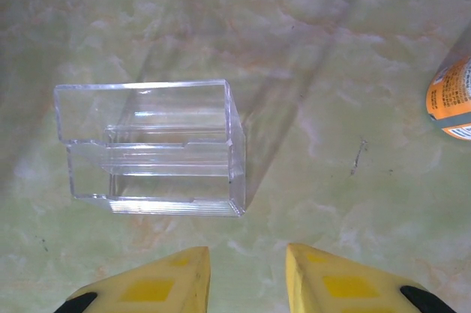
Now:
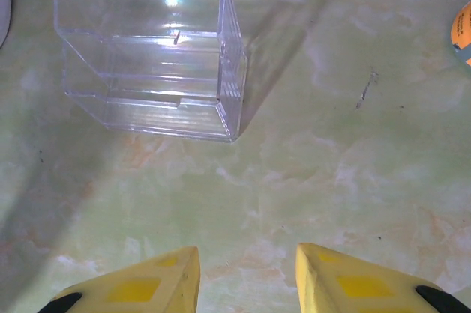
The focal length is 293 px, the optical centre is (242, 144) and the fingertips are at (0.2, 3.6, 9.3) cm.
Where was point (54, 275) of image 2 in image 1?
out of view
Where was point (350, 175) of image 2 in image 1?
[353, 237]
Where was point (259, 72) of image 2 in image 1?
[257, 146]
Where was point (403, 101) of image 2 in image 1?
[391, 165]
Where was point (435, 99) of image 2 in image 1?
[419, 161]
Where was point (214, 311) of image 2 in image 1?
out of view
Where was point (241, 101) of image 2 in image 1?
[244, 176]
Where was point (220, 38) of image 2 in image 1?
[228, 143]
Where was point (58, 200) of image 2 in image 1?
[68, 288]
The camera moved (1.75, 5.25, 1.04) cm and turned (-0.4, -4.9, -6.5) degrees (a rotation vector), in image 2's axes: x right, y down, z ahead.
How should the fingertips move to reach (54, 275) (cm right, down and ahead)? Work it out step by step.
Match in image 1: out of view, so can't triangulate
Depth: about 22.4 cm
Right of the camera: about -14.6 cm
Down from the camera: about 10.1 cm
From the fingertips = (right, down, depth) - fingertips = (-14.6, 10.1, 22.4) - (0.2, 3.6, 9.3) = (-14.8, 6.5, 13.1) cm
Between the fingers? no
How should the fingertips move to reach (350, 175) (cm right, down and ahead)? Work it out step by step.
Match in image 1: (353, 237)
Lens distortion: small
With the camera's turn undone = (353, 237) rotated by (0.4, 4.9, 6.5) degrees = (371, 252)
Parallax in y = 252 - 175 = 77 px
Pixels from centre = 252 - 144 = 108 px
Depth = (focal length * move down - pixels from centre * move ahead) / parallax = (293 * 5.25 - 108 * 1.04) / 77 = (1538.25 - 112.32) / 77 = 1425.93 / 77 = 18.5 cm
Right of the camera = (x - centre x) * depth / focal length = (350 - 242) * 18.5 / 293 = 6.8 cm
Down from the camera = (y - centre y) * depth / focal length = (175 - 144) * 18.5 / 293 = 2.0 cm
From the fingertips = (right, down, depth) - fingertips = (6.8, 2.0, 18.5) - (0.2, 3.6, 9.3) = (6.6, -1.6, 9.2) cm
Between the fingers? no
